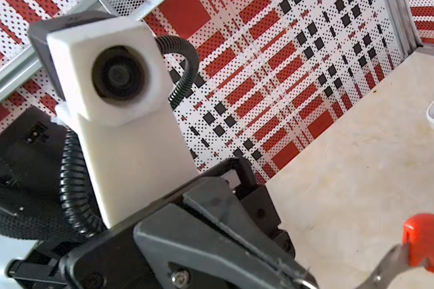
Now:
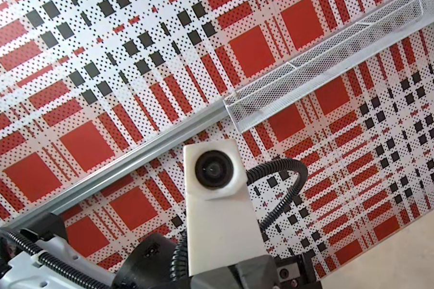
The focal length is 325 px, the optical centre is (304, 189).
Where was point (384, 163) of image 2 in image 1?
[308, 52]
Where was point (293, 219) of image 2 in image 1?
[219, 130]
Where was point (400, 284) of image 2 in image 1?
[335, 175]
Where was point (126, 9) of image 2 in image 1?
out of view
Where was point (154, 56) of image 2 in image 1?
out of view
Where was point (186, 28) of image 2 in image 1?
out of view
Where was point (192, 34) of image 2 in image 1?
out of view
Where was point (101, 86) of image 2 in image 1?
out of view
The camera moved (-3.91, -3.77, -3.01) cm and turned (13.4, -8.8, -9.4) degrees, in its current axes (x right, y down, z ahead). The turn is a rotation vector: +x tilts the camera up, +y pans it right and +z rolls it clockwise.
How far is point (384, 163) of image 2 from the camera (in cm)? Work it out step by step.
In image 1: (308, 52)
Lens distortion: small, but non-square pixels can throw off triangulation
Estimated depth: about 79.1 cm
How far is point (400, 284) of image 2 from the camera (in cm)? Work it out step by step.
In image 1: (335, 175)
Lens distortion: small, but non-square pixels can throw off triangulation
Estimated depth: about 63.5 cm
